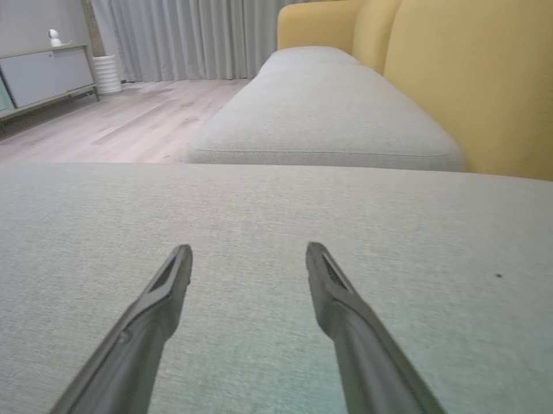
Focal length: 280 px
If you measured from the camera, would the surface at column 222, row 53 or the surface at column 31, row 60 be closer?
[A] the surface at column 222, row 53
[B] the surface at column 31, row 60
[B]
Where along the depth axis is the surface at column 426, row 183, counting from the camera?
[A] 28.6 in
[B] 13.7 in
[B]
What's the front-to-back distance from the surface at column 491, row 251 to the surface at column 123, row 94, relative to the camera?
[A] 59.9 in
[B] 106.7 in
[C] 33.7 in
[B]
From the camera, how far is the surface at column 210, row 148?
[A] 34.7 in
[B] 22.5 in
[B]
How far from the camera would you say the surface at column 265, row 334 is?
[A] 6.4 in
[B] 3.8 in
[A]
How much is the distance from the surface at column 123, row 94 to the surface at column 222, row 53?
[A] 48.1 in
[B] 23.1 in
[A]
